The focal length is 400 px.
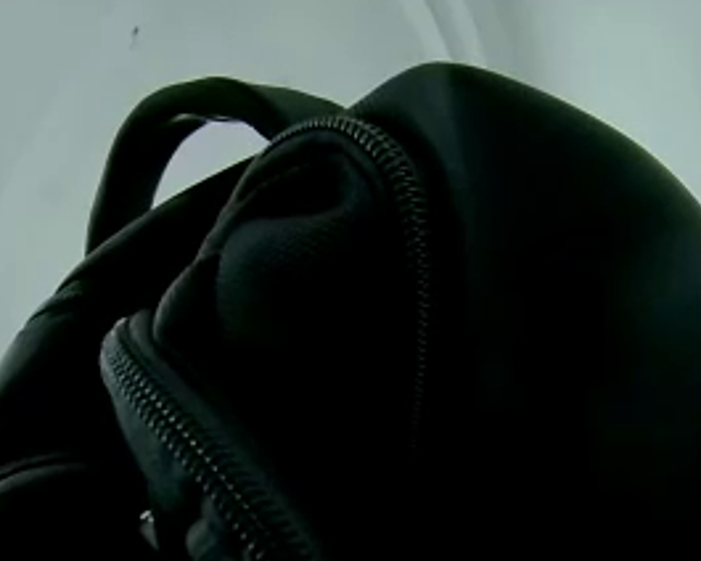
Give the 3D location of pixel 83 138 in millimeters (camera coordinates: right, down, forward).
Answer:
(-1478, -909, 2108)

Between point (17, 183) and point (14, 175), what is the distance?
0.197ft

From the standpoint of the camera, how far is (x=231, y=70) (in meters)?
2.226

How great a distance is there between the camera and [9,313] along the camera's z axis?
2.750m

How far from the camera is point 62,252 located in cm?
262.7

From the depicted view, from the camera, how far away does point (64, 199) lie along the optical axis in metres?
2.336

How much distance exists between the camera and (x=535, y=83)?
2098mm

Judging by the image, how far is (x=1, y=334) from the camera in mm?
2864

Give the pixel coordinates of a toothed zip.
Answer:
(247, 522)

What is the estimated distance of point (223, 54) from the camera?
2134 millimetres

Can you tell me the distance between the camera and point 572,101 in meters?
1.845

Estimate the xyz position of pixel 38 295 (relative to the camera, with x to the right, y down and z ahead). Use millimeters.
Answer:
(-2508, -49, 2788)
